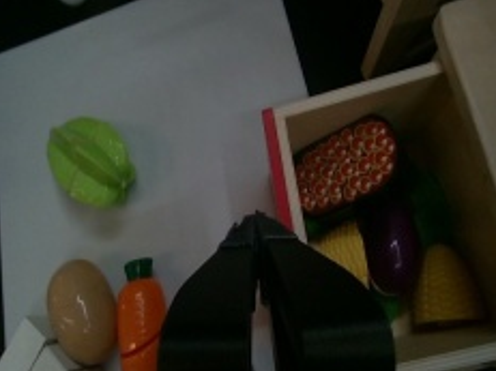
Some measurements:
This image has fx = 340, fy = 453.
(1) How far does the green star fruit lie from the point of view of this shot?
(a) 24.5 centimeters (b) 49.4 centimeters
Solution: (a)
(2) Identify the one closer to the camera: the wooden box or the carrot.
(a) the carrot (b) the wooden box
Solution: (b)
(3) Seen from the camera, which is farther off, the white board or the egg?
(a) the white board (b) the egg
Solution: (a)
